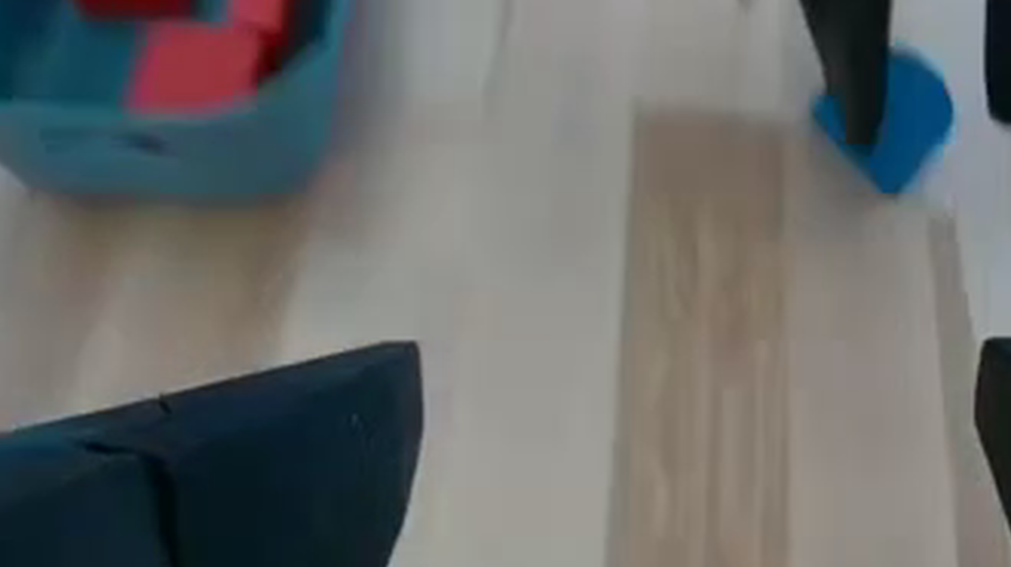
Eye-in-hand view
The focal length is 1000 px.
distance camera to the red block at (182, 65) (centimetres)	25.7
